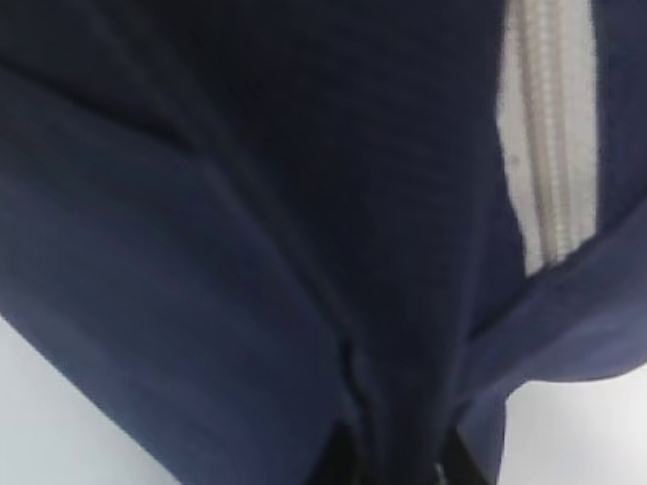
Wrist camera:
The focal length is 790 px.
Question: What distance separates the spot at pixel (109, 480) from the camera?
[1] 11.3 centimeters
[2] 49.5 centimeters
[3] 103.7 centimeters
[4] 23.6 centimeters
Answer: [4]

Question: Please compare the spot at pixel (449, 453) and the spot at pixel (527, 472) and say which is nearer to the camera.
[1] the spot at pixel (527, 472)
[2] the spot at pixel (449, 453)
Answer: [2]

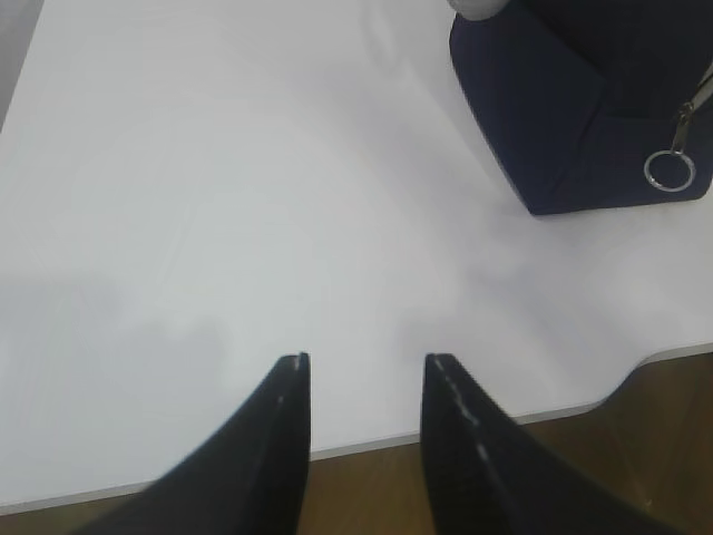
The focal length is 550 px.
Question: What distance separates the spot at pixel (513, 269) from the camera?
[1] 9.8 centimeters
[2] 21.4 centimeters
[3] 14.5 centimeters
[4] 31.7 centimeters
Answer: [4]

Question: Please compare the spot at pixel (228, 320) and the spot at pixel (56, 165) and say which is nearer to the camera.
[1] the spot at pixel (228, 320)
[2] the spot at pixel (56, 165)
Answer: [1]

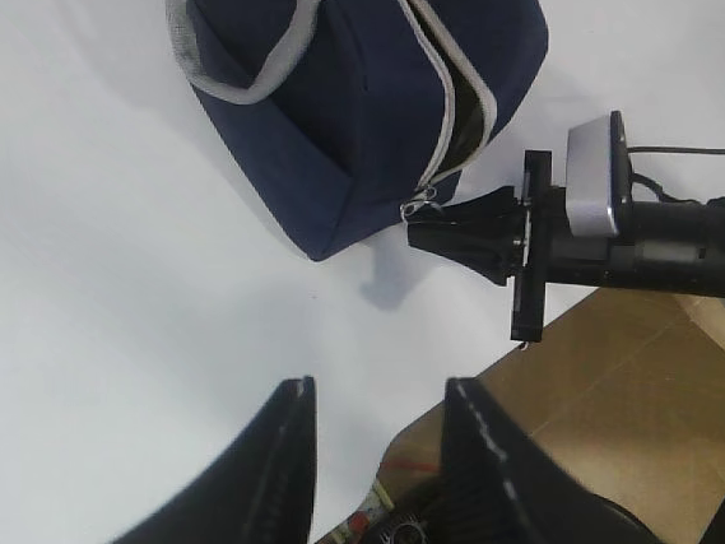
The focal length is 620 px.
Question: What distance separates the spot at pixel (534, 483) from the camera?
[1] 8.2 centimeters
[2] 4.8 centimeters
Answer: [1]

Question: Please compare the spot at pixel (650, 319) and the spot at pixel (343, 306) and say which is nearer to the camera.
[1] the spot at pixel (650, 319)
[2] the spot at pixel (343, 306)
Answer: [2]

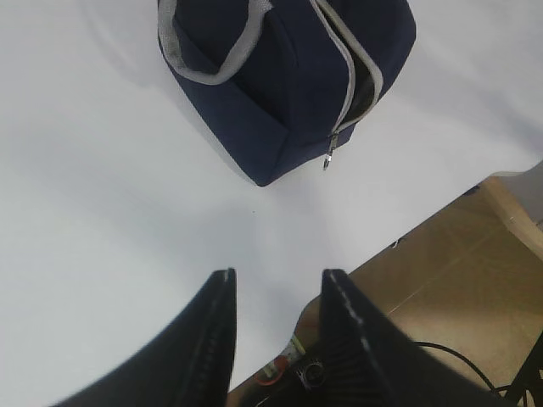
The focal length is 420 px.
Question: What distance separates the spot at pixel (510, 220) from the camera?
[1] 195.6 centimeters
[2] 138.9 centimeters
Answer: [2]

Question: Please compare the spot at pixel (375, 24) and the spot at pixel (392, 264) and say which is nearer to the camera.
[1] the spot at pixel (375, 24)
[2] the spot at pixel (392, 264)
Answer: [1]

